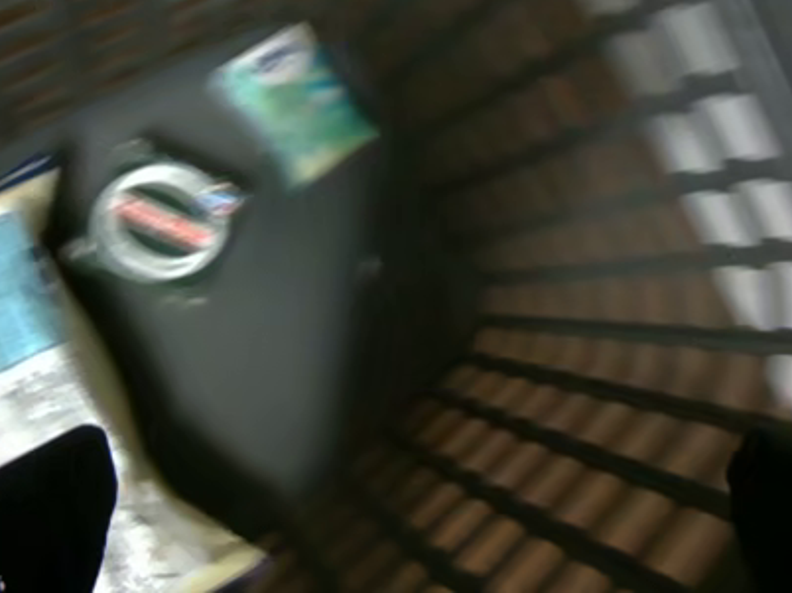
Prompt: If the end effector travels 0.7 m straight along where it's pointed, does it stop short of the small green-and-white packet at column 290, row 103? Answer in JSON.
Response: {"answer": false}

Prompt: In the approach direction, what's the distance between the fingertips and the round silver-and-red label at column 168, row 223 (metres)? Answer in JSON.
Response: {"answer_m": 0.240}

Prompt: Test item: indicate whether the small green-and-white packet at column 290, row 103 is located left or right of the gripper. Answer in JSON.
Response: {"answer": "left"}

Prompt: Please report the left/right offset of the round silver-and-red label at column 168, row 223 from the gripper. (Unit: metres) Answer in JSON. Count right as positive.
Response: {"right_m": -0.132}

